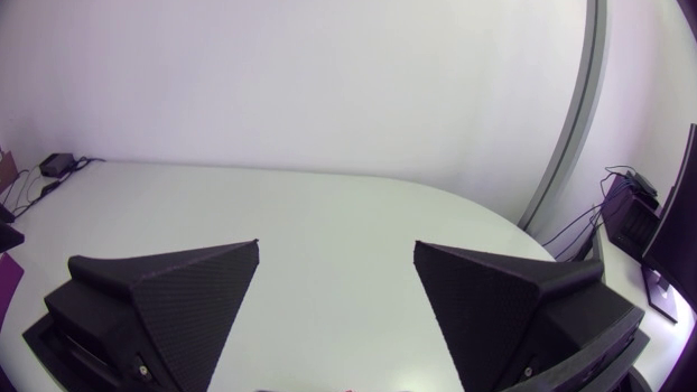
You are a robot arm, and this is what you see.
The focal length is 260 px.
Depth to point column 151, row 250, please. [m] 0.402
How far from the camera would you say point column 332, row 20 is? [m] 0.481
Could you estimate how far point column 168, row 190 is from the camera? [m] 0.561
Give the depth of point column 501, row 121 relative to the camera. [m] 0.641
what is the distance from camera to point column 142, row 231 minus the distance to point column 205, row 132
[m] -0.194
